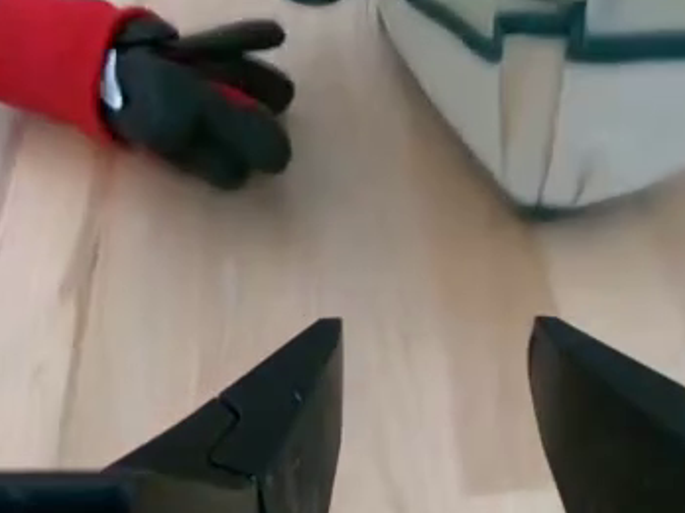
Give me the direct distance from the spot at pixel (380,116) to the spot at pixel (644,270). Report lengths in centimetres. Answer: 14.0 centimetres
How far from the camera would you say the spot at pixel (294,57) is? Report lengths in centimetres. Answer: 34.0 centimetres
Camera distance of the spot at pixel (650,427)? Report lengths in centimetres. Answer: 6.7 centimetres
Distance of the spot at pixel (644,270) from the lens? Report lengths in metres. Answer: 0.260 metres
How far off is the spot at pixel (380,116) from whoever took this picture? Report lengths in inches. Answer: 12.3 inches
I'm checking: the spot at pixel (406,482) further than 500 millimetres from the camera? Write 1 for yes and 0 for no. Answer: 0
